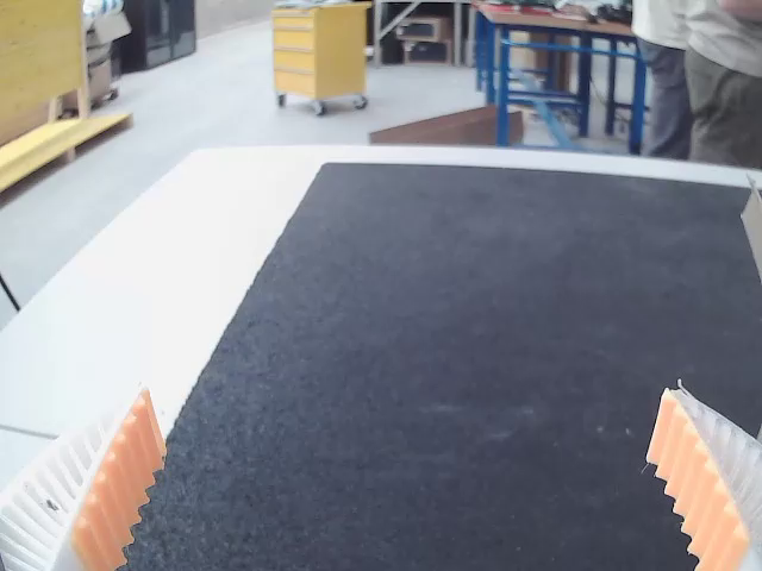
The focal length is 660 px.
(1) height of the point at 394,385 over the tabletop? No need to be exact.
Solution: approximately 0 mm
